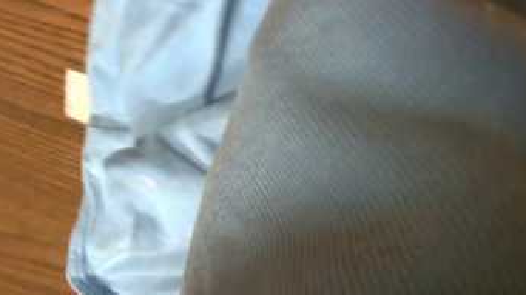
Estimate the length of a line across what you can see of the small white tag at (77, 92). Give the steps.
Actual size ≈ 2.7 cm
Endpoints: (77, 70), (77, 121)
Size in pixels = 121 - 70 = 51 px
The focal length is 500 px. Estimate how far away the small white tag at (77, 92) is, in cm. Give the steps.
Distance = focal length * actual size / size in pixels = 500 * 2.7 / 51 = 26.5 cm
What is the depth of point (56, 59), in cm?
25.5
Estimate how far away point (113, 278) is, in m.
0.257
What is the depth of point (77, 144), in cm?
27.6
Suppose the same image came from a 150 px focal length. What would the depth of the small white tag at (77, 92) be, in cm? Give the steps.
Distance = focal length * actual size / size in pixels = 150 * 2.7 / 51 = 7.9 cm
